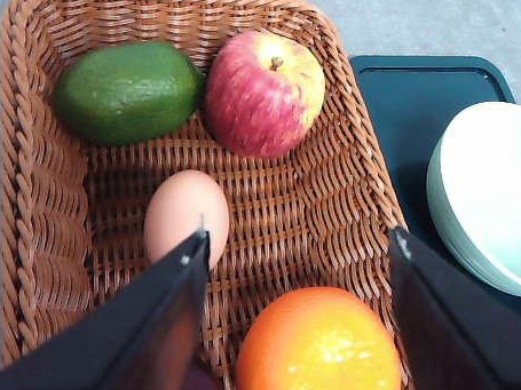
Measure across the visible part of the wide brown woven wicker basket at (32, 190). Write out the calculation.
True size ≈ 20.0 cm
Edge pixels: (0, 186), (392, 186)
Apparent size = 392 - 0 = 392 px
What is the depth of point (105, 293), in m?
0.273
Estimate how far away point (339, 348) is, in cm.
23.8
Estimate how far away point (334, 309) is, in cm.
25.0
